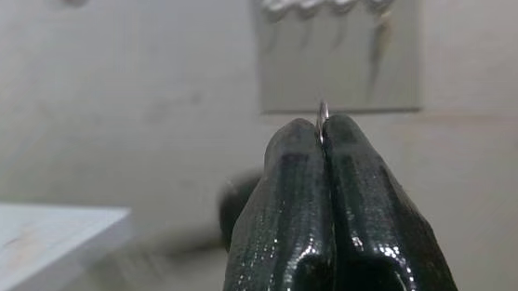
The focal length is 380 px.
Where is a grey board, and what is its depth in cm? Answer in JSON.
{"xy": [338, 34], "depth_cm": 65.9}
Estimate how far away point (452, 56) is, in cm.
61.4
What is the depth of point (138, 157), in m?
0.858
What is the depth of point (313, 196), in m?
0.065
